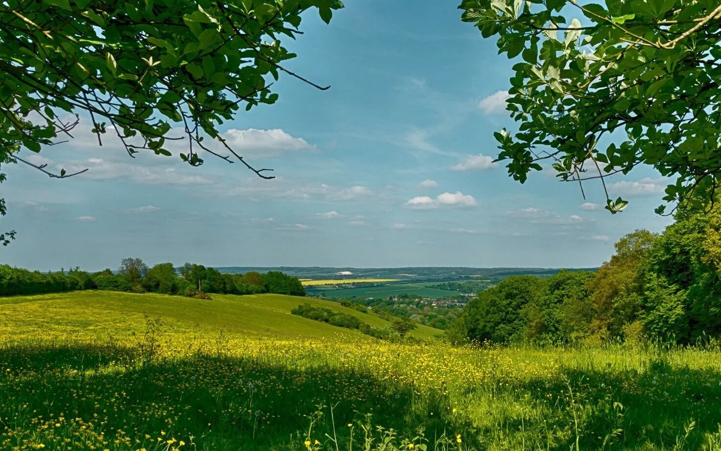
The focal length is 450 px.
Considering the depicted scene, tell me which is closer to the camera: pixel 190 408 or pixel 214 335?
pixel 190 408

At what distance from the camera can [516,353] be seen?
39.9ft

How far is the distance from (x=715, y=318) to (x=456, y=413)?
28335 mm

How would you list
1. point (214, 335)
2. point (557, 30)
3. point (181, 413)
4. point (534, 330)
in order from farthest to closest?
point (534, 330)
point (214, 335)
point (181, 413)
point (557, 30)

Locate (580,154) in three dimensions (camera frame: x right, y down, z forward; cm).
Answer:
(205, -65, 411)

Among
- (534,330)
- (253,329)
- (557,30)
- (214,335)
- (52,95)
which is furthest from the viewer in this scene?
(534,330)

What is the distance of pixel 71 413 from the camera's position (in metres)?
6.26

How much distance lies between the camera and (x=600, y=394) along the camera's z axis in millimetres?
7100

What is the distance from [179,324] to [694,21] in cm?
2827

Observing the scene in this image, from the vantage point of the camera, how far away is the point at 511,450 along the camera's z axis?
5.05 metres

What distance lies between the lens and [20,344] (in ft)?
48.5

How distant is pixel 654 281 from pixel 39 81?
36.4m

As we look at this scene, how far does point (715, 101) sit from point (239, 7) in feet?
13.1

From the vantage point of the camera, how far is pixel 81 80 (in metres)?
3.27

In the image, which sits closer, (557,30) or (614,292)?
(557,30)

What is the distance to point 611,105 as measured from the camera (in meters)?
4.03

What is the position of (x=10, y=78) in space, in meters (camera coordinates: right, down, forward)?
(-2.54, -1.06, 3.52)

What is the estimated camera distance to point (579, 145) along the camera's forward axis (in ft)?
13.5

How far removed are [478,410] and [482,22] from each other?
18.1ft

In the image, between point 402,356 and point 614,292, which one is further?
point 614,292

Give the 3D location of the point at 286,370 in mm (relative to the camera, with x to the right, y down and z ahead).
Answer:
(-1580, 3171, 9766)

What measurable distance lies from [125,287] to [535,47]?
53436 mm

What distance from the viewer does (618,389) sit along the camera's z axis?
7.47 m
